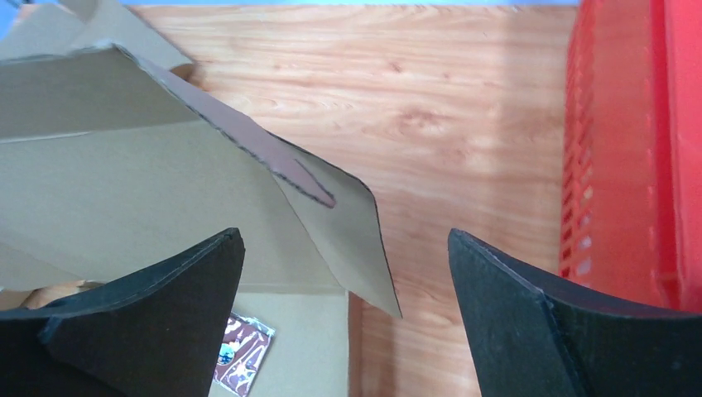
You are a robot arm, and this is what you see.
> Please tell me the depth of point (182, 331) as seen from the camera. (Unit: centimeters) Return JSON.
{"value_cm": 9.7}
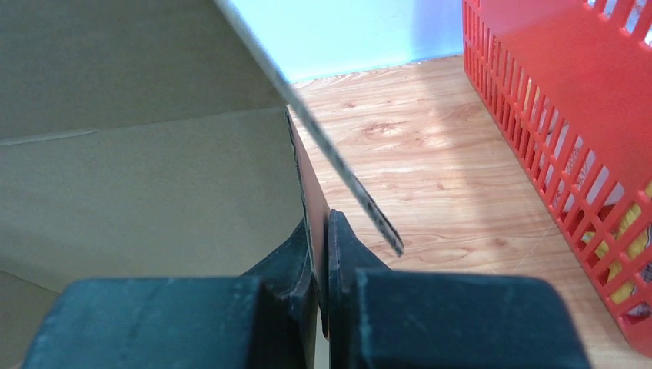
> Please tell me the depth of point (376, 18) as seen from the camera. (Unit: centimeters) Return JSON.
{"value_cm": 50.6}
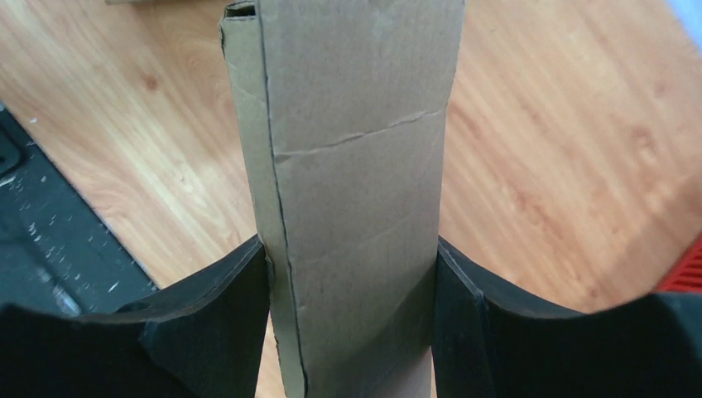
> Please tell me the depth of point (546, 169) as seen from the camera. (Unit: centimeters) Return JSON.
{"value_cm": 42.6}
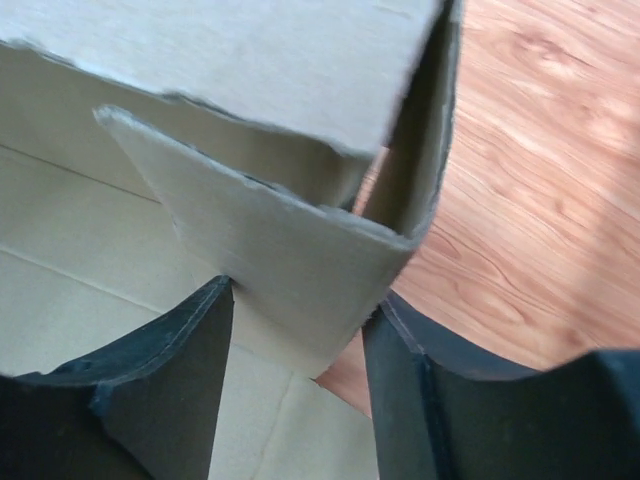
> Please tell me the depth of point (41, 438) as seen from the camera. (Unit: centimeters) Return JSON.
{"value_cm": 4.5}
